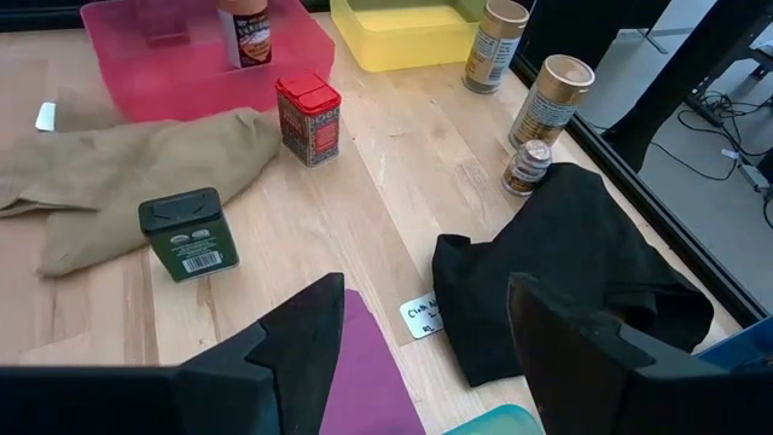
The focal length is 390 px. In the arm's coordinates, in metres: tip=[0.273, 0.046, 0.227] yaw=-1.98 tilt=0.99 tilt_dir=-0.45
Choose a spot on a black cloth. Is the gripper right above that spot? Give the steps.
Black cloth: pixel (570, 241)
Where the gripper would land: (385, 419)
Gap right in the picture ≈ 0.182 m
Gap up in the picture ≈ 0.164 m
Picture right, in the arm's axes = (cos(yaw), sin(yaw)) = (cos(-1.98), sin(-1.98)) = (-0.398, -0.917)
Picture up, in the arm's axes = (-sin(yaw), cos(yaw)) = (0.917, -0.398)
Move = gap right * picture right + gap up * picture up = 0.182 * (-0.398, -0.917) + 0.164 * (0.917, -0.398) = (0.078, -0.232) m
Target = tip + move = (0.273, 0.046) + (0.078, -0.232) = (0.351, -0.186) m
Distance to move = sqrt(0.078^2 + (-0.232)^2) = 0.245 m
Lined up (within 0.02 m)? 0.245 >= 0.02, so no
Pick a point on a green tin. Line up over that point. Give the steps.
Green tin: pixel (184, 225)
Where the gripper would land: (385, 419)
Gap right in the picture ≈ -0.158 m
Gap up in the picture ≈ 0.120 m
Picture right, in the arm's axes = (cos(yaw), sin(yaw)) = (cos(-1.98), sin(-1.98)) = (-0.398, -0.917)
Picture up, in the arm's axes = (-sin(yaw), cos(yaw)) = (0.917, -0.398)
Move = gap right * picture right + gap up * picture up = -0.158 * (-0.398, -0.917) + 0.120 * (0.917, -0.398) = (0.173, 0.097) m
Target = tip + move = (0.273, 0.046) + (0.173, 0.097) = (0.446, 0.143) m
Distance to move = sqrt(0.173^2 + 0.097^2) = 0.198 m
Lined up already (within 0.02 m)? 0.198 >= 0.02, so no
